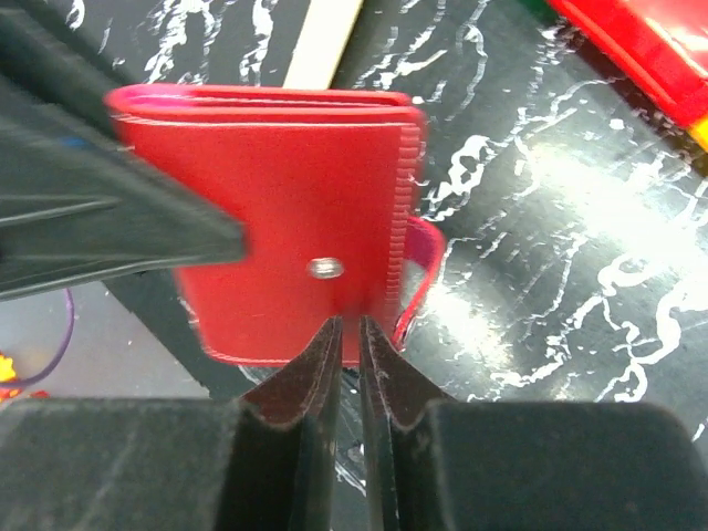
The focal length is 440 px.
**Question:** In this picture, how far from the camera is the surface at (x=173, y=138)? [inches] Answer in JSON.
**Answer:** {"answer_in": 4}

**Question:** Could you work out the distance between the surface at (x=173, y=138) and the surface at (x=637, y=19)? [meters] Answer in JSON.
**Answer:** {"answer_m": 0.26}

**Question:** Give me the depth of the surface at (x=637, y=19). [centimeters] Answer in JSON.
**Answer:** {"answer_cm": 24}

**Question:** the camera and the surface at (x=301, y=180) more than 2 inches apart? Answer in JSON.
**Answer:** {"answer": true}

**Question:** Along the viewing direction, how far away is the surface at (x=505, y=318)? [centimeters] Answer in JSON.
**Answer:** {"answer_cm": 32}

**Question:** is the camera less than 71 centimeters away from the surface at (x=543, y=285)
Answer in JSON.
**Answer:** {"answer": true}

